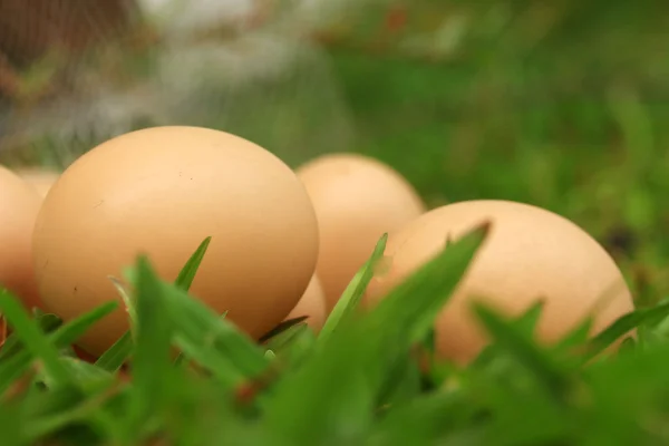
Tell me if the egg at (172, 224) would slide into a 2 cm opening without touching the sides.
No
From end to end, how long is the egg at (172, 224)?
About 5.9 cm
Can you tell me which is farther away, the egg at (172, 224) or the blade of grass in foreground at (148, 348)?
The egg
